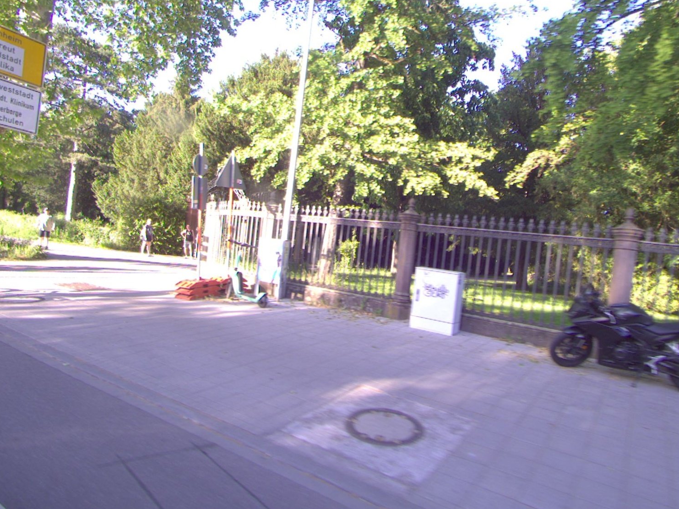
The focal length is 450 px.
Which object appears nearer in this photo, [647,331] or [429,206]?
[647,331]

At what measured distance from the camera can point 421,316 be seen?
25.4ft

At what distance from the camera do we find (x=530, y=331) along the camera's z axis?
23.4 feet

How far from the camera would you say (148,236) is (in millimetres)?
21052

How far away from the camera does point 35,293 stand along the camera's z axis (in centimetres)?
890

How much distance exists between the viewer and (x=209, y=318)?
7740 millimetres

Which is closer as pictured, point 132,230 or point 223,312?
point 223,312

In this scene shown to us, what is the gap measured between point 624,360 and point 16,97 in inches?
534

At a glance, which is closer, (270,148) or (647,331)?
(647,331)

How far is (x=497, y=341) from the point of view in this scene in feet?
23.7

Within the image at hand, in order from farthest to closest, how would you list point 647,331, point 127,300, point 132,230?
point 132,230 > point 127,300 > point 647,331

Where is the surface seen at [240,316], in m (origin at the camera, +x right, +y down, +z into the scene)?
(-1.69, 1.04, 7.97)

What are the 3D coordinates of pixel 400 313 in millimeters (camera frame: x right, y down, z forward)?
(1164, 1066, 8383)

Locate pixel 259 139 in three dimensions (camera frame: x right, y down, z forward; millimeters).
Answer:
(-2057, -2899, 12090)

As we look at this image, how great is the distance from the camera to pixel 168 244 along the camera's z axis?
993 inches

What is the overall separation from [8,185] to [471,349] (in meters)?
14.3

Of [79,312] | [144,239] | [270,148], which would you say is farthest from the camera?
[144,239]

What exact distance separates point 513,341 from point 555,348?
4.60 feet

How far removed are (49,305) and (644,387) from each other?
29.6 ft

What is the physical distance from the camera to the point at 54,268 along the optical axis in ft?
41.6

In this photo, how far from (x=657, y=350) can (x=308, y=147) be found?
26.7 ft

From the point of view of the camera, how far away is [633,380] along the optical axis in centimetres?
563

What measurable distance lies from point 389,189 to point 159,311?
790 inches
